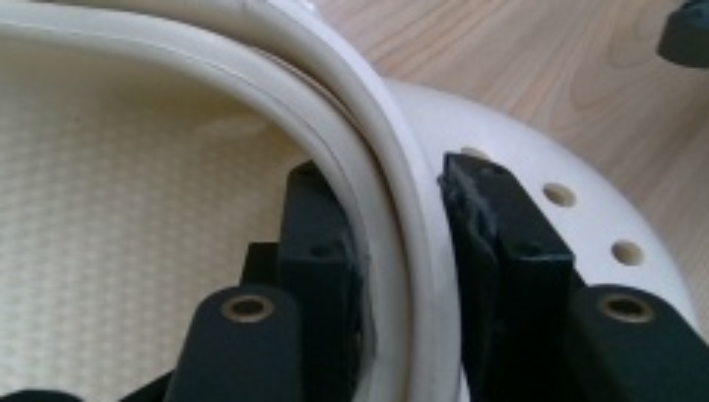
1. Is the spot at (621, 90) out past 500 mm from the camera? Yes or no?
no
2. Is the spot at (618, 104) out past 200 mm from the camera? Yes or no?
yes
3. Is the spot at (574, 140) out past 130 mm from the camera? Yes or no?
yes
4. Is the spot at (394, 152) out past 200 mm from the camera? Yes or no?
no
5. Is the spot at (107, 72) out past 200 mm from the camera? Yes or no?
no
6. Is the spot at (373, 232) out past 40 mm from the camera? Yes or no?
yes
